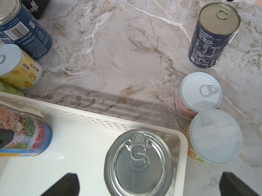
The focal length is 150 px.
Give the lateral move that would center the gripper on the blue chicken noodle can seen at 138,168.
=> Looks like 16 millimetres to the left.
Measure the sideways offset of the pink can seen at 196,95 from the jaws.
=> Roughly 81 millimetres to the right.
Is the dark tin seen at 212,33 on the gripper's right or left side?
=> Right, judging by the image.
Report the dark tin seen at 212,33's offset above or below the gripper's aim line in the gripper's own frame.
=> Jog 60 millimetres up.
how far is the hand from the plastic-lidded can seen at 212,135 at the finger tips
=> I'd put it at 155 millimetres.
